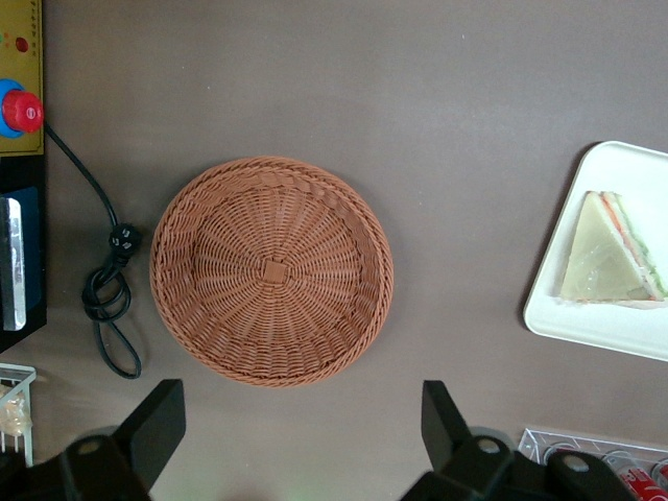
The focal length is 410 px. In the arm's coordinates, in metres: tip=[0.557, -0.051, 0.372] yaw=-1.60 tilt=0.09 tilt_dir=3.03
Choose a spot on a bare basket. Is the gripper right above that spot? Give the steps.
Bare basket: pixel (271, 271)
Where the gripper would land: (327, 225)
Gap right in the image ≈ -0.073 m
Gap up in the image ≈ -0.060 m
Image right, in the arm's axes = (cos(yaw), sin(yaw)) = (cos(-1.60), sin(-1.60)) = (-0.029, -1.000)
Image up, in the arm's axes = (-sin(yaw), cos(yaw)) = (1.000, -0.029)
Move = gap right * image right + gap up * image up = -0.073 * (-0.029, -1.000) + (-0.060) * (1.000, -0.029) = (-0.058, 0.075) m
New position = tip + move = (0.557, -0.051) + (-0.058, 0.075) = (0.499, 0.024) m
Distance to move = sqrt((-0.058)^2 + 0.075^2) = 0.095 m
Lined up (within 0.02 m)? 0.095 >= 0.02, so no
